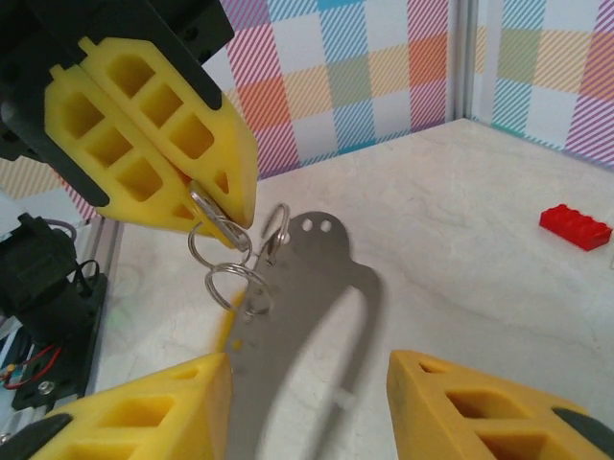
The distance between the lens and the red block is 16.5 in.
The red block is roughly 1.4 in across.
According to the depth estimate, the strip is 18.1 in from the camera.
